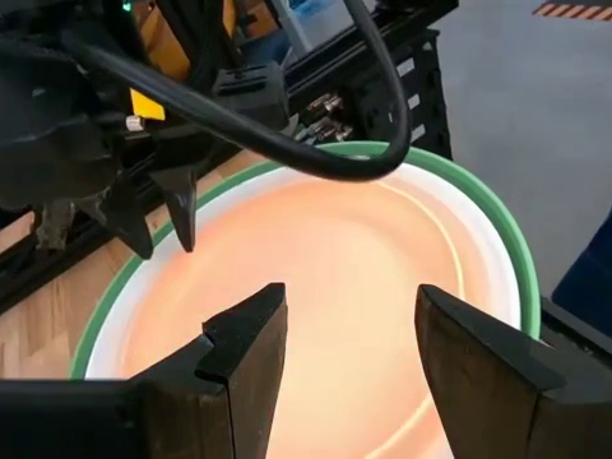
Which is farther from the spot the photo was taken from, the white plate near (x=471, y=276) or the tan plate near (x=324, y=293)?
Of the white plate near (x=471, y=276) and the tan plate near (x=324, y=293), the one sitting further away is the tan plate.
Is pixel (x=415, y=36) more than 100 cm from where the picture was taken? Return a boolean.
false
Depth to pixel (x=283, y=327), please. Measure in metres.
Along the camera's viewing axis, pixel (x=283, y=327) is 0.099 m out.
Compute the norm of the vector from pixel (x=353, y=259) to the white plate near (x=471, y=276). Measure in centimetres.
The actual distance between pixel (x=353, y=259) and the white plate near (x=471, y=276) is close to 7.8 cm.
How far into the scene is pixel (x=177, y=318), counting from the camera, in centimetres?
The z-distance from the camera to pixel (x=177, y=318) is 25.9 cm.
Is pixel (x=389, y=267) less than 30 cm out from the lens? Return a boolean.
true
